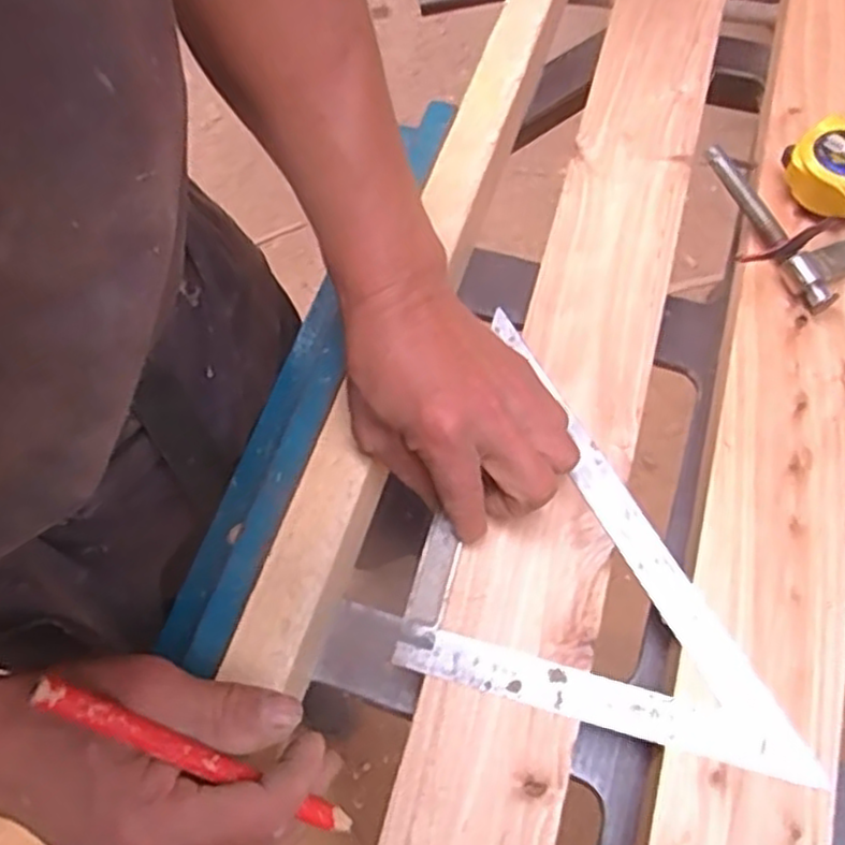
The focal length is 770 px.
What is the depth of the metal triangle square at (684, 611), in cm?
39.8
